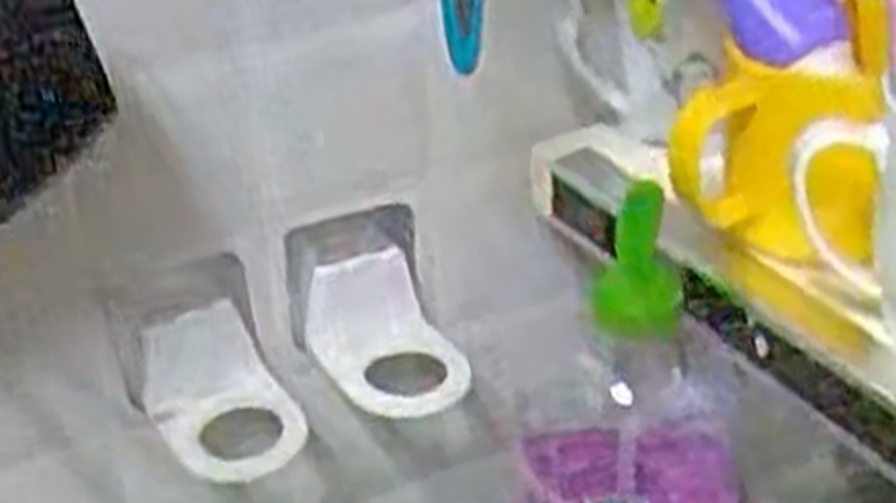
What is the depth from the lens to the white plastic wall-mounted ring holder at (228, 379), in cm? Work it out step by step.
Edges: (162, 318), (265, 477)
Real size across the view ≈ 7.3 cm
Size in pixels = √((265 − 162)² + (477 − 318)²) = 189 px
Focal length ≈ 1580 px
Distance = focal length × real size / size in pixels = 1580 × 7.3 / 189 = 61.0 cm
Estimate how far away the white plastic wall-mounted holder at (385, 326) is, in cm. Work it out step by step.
Edges: (329, 262), (425, 419)
Real size across the view ≈ 7.4 cm
Size in pixels = √((425 − 329)² + (419 − 262)²) = 184 px
Distance = focal length × real size / size in pixels = 1580 × 7.4 / 184 = 63.5 cm
